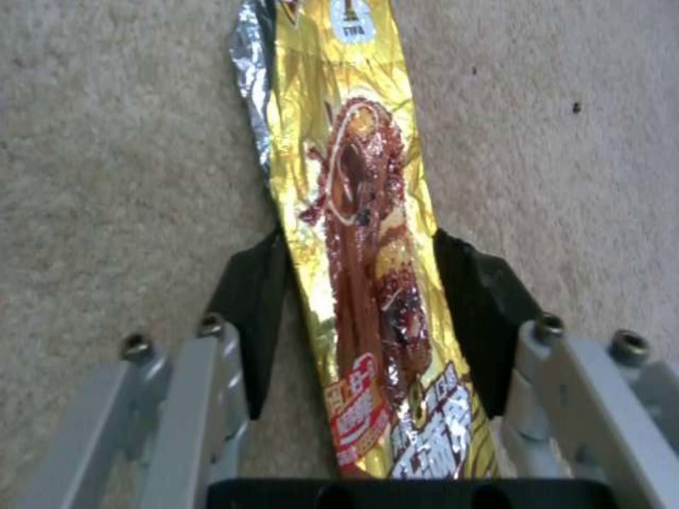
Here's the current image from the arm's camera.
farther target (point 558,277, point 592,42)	point 592,42
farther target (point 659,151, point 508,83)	point 659,151
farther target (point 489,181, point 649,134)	point 649,134
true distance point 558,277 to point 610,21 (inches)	7
